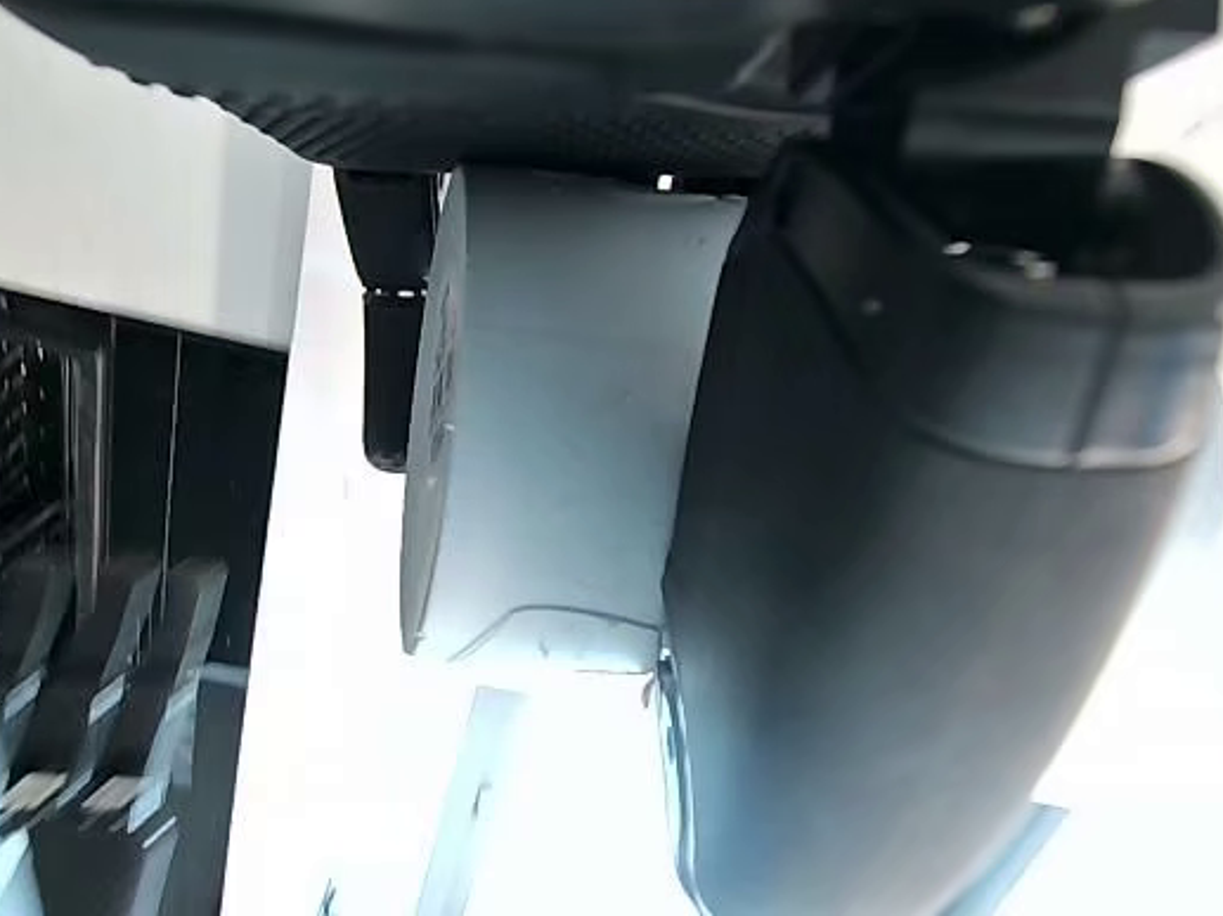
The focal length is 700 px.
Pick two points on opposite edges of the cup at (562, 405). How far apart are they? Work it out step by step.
True span ≈ 5.7 cm
Endpoints: (527, 666), (593, 178)
Span in the image = √((593 - 527)² + (666 - 178)²) = 492 px
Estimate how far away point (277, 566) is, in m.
0.391
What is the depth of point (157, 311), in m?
0.375
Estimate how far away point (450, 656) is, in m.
0.080
